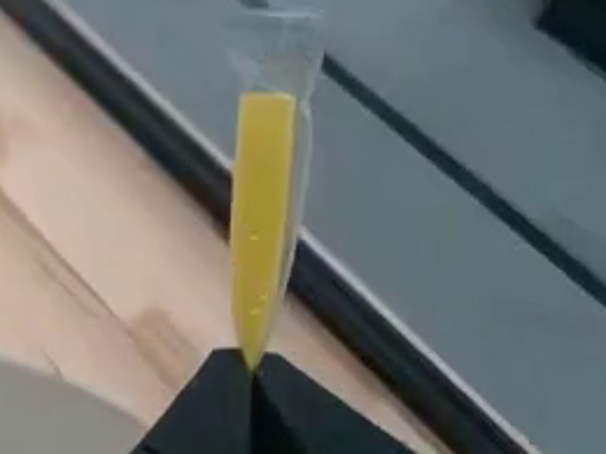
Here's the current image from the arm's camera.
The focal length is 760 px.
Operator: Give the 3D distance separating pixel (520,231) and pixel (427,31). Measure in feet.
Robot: Around 2.7 ft.
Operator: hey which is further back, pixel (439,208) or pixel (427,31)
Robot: Pixel (427,31).
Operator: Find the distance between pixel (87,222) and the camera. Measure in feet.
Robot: Around 1.4 ft.
